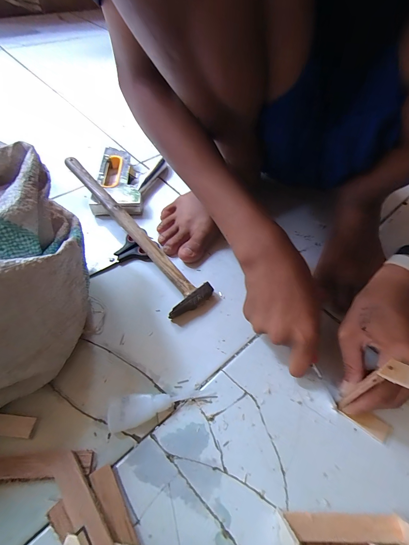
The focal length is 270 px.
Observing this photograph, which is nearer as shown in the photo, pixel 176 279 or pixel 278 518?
pixel 278 518

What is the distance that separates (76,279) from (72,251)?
0.038 meters

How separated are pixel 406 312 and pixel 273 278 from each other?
0.124 meters

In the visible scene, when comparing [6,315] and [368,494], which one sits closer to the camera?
[6,315]

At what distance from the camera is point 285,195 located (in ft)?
1.577

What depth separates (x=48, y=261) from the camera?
0.220 m

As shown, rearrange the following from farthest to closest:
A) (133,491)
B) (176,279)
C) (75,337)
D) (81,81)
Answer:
(81,81), (176,279), (75,337), (133,491)

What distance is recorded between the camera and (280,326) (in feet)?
0.898

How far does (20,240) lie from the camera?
9.53 inches

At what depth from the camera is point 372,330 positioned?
0.842 ft

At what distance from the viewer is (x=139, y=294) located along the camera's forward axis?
0.368 m

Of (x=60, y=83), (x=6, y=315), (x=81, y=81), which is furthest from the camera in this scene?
(x=81, y=81)

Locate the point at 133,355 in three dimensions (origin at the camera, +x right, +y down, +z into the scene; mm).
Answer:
(-83, 97, 316)

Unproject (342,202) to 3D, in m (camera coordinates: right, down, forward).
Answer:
(0.197, -0.100, 0.388)

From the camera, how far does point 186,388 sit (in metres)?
0.298

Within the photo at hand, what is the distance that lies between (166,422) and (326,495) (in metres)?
0.159

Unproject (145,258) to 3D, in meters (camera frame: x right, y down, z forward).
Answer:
(-0.087, -0.020, 0.400)

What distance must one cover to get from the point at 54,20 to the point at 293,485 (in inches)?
68.76

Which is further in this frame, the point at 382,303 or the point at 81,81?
the point at 81,81

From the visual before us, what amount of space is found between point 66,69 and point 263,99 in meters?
1.309

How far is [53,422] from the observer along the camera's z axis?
26.9cm

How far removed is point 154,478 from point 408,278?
310 mm

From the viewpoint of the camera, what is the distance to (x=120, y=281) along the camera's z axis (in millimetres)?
375
